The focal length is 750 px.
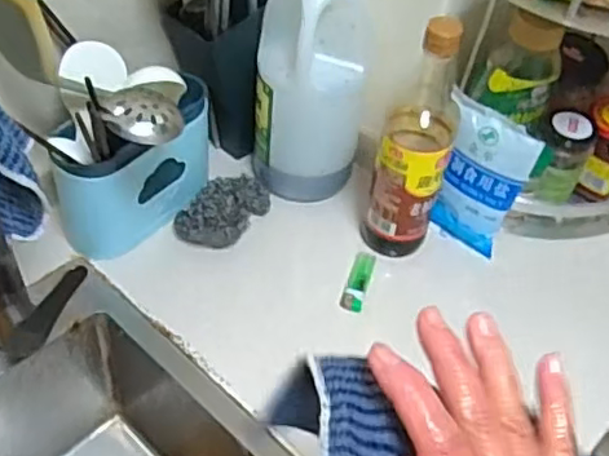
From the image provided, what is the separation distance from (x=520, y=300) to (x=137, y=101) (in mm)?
483

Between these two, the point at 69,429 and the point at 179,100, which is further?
the point at 69,429

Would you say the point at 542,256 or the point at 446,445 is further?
the point at 542,256

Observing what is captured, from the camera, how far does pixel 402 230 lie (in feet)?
2.607

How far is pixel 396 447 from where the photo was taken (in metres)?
0.291

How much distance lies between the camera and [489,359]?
31.3cm

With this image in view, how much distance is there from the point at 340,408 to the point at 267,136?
1.909 ft

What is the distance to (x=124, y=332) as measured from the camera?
744mm

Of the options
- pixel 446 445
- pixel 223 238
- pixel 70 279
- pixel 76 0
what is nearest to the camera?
pixel 446 445

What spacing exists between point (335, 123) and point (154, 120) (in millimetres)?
242

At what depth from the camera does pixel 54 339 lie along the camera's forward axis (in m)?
0.744

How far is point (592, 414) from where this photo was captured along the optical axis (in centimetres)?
76.2

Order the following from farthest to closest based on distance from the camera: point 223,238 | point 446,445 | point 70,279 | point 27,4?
point 223,238
point 70,279
point 27,4
point 446,445

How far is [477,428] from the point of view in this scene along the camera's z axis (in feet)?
0.959

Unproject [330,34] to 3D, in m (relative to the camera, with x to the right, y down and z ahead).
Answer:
(0.026, -0.194, 0.755)

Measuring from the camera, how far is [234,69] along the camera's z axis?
0.818 m

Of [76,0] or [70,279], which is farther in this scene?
[76,0]

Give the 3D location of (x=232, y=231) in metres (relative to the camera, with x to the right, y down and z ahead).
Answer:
(-0.080, 0.004, 0.827)

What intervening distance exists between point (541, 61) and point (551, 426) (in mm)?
555

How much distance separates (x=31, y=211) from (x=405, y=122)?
1.316ft

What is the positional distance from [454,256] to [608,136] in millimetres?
228

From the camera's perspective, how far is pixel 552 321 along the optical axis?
2.744 feet

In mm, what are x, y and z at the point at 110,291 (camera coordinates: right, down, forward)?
(-202, 66, 771)
